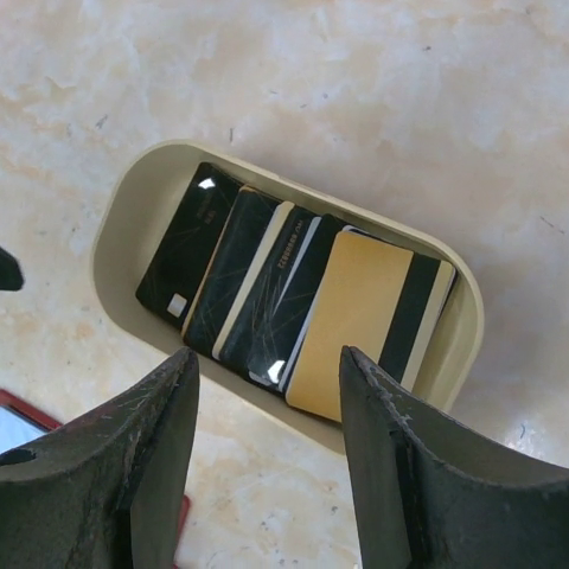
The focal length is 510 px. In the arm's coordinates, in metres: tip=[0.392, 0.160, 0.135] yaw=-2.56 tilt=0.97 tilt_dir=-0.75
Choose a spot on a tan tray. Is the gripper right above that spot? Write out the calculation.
Tan tray: at (158, 177)
Where the gripper would land: (349, 343)
Error right in the picture ≈ -0.096 m
Error up in the picture ≈ 0.087 m
Picture right, in the arm's axes = (cos(yaw), sin(yaw)) = (cos(-2.56), sin(-2.56)) = (-0.836, -0.549)
Picture up, in the arm's axes = (-sin(yaw), cos(yaw)) = (0.549, -0.836)
Move = error right * picture right + error up * picture up = -0.096 * (-0.836, -0.549) + 0.087 * (0.549, -0.836) = (0.128, -0.020) m
New position = tip + move = (0.392, 0.160) + (0.128, -0.020) = (0.520, 0.140) m
Length of the move = sqrt(0.128^2 + (-0.020)^2) = 0.130 m
Lined up (within 0.02 m)? 0.130 >= 0.02, so no
